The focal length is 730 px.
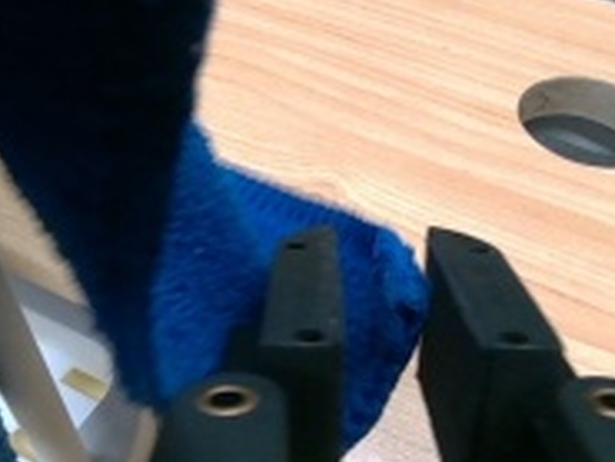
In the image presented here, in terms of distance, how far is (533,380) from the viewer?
0.074 meters

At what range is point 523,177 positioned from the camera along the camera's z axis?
0.230 meters

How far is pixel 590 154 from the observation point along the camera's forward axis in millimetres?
241

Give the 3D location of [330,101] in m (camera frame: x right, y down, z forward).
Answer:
(0.008, -0.045, 0.255)

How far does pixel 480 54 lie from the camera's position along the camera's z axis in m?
0.277

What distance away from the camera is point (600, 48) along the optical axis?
281mm

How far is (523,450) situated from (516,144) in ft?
0.588

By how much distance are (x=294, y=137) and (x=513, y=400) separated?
0.176 metres

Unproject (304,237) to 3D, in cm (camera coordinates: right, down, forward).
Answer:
(0.0, 0.1, 10.6)

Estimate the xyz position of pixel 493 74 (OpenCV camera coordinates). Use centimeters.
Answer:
(6.9, -5.7, 26.8)

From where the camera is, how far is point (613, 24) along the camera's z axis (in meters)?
0.292

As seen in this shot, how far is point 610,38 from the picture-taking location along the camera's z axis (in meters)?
0.286

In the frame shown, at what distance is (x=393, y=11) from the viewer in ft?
0.971

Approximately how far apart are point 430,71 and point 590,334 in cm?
12.1

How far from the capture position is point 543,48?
281 millimetres

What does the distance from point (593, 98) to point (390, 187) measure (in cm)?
9.1
